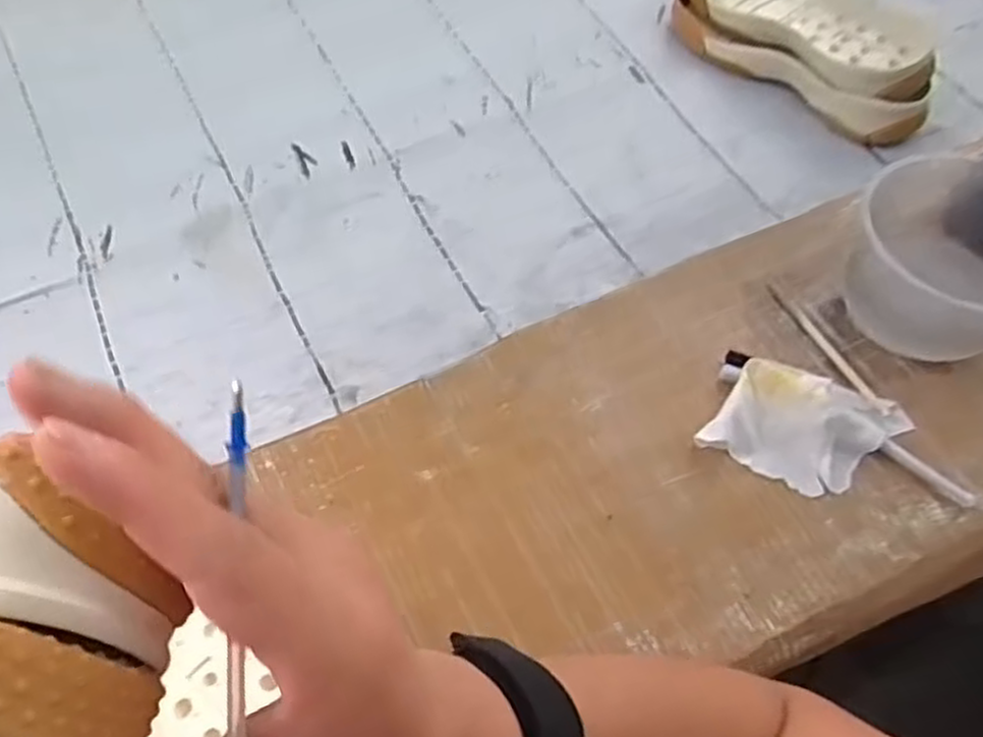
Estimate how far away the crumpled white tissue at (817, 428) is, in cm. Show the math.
Endpoints: (748, 360), (910, 431)
Physical span ≈ 11.2 cm
Span in the image = √((910 − 748)² + (431 − 360)²) = 177 px
Focal length ≈ 780 px
Distance = focal length × physical span ÷ span in the image = 780 × 11.2 ÷ 177 = 49.4 cm
